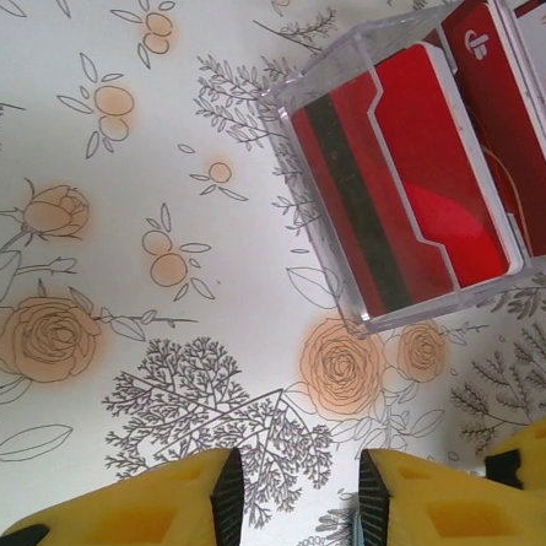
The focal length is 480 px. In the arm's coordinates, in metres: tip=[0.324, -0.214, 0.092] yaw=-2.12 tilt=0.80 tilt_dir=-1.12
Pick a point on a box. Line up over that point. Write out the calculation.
Box: at (363, 50)
Where the gripper would land: (190, 438)
Error right in the image ~ 0.045 m
Error up in the image ~ 0.132 m
Image right, in the arm's axes = (cos(yaw), sin(yaw)) = (cos(-2.12), sin(-2.12)) = (-0.522, -0.853)
Image up, in the arm's axes = (-sin(yaw), cos(yaw)) = (0.853, -0.522)
Move = error right * image right + error up * image up = 0.045 * (-0.522, -0.853) + 0.132 * (0.853, -0.522) = (0.089, -0.107) m
Goal = tip + move = (0.324, -0.214) + (0.089, -0.107) = (0.413, -0.321) m
Length of the move = sqrt(0.089**2 + (-0.107)**2) = 0.139 m
Lined up already (within 0.02 m)? 0.139 >= 0.02, so no
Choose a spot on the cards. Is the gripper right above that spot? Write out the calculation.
Cards: at (436, 183)
Where the gripper would land: (190, 438)
Error right in the image ~ 0.072 m
Error up in the image ~ 0.086 m
Image right, in the arm's axes = (cos(yaw), sin(yaw)) = (cos(-2.12), sin(-2.12)) = (-0.522, -0.853)
Image up, in the arm's axes = (-sin(yaw), cos(yaw)) = (0.853, -0.522)
Move = error right * image right + error up * image up = 0.072 * (-0.522, -0.853) + 0.086 * (0.853, -0.522) = (0.036, -0.106) m
Goal = tip + move = (0.324, -0.214) + (0.036, -0.106) = (0.360, -0.320) m
Length of the move = sqrt(0.036**2 + (-0.106)**2) = 0.112 m
Lined up (within 0.02 m)? 0.112 >= 0.02, so no
